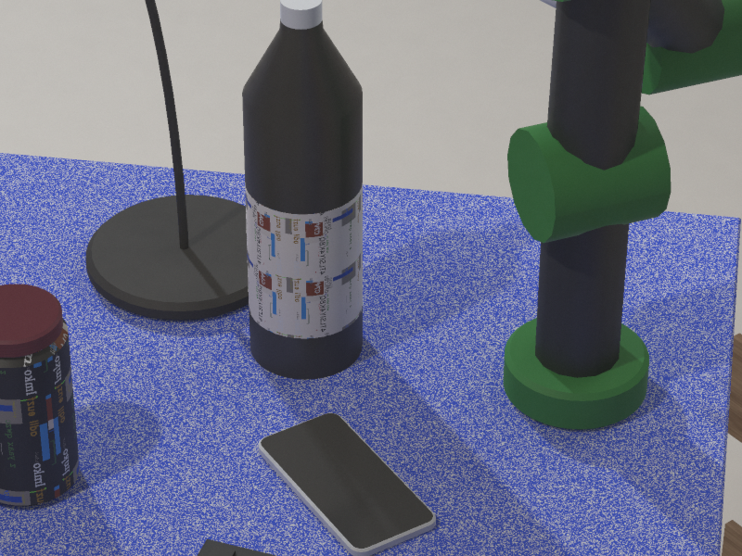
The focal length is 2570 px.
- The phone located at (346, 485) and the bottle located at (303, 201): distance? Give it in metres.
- Approximately 0.21 m.
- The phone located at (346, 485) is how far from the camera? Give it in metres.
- Approximately 1.86 m.
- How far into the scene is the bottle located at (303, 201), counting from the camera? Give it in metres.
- Approximately 1.88 m.
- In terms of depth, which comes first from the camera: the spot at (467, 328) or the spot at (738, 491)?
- The spot at (467, 328).
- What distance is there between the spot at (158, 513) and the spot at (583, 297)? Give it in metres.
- Approximately 0.35 m.
